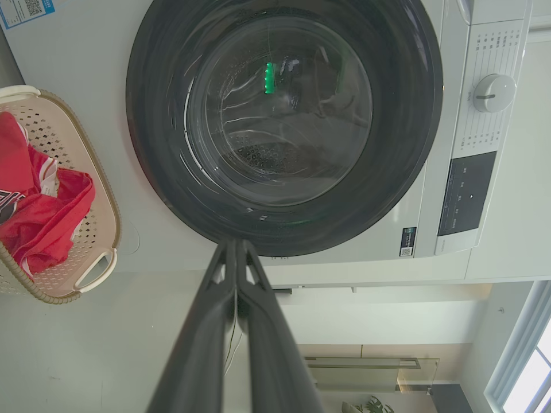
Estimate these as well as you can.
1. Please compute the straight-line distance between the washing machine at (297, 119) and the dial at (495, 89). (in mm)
307
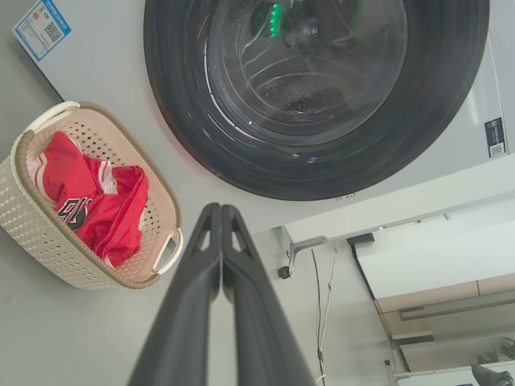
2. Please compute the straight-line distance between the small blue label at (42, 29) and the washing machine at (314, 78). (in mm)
493
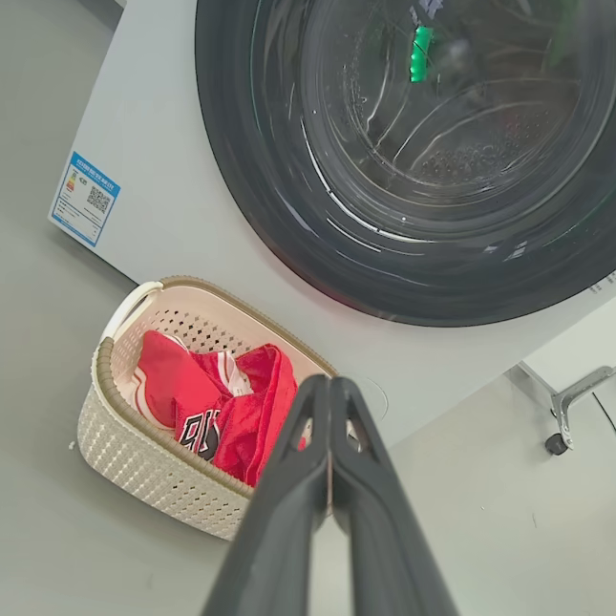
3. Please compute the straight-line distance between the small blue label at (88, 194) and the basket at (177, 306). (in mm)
203
